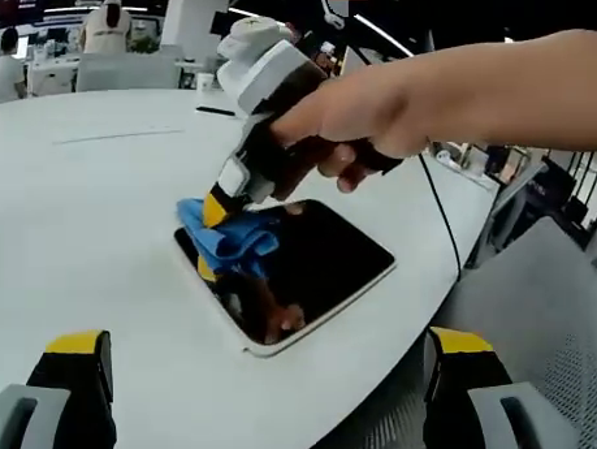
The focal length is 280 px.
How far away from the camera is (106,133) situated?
1.534ft

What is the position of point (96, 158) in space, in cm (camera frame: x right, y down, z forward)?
(-34.4, -11.6, 37.2)

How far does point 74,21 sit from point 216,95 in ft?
14.807

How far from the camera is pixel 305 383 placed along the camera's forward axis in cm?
18.7

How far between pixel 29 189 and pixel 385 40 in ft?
17.164

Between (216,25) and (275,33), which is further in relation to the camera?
(216,25)

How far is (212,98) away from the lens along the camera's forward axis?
1021mm

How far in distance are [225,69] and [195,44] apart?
16.540 feet

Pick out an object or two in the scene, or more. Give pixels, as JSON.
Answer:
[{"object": "tabletop", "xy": [8, 225]}, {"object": "mirror", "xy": [291, 263]}, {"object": "mesh chair", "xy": [566, 355]}]

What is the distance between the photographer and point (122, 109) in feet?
2.123

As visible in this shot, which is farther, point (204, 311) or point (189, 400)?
point (204, 311)

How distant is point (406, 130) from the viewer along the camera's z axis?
16.6 cm

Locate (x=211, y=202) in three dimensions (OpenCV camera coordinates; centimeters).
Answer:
(-7.9, -2.0, 24.2)

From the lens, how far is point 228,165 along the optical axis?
20.5 centimetres

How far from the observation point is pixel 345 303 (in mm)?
270

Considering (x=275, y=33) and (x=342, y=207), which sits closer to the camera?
(x=275, y=33)

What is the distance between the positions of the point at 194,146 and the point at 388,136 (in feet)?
1.497

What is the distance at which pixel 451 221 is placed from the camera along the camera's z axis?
0.598 m
